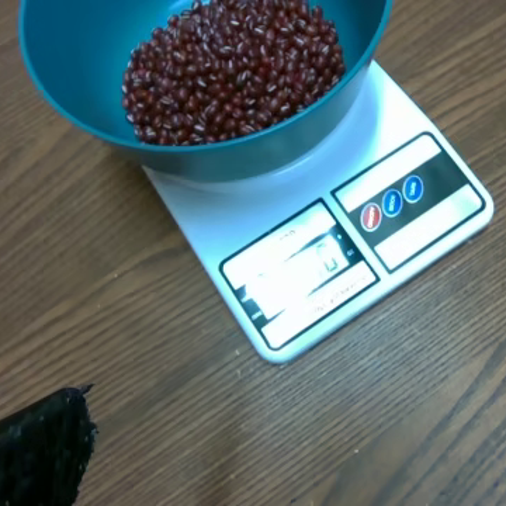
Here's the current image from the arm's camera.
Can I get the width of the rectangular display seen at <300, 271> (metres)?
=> 0.067 metres
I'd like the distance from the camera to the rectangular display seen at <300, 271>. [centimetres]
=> 24.4 centimetres
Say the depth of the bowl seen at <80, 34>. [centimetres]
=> 23.4 centimetres
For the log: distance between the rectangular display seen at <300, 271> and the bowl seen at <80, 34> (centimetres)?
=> 16.8 centimetres
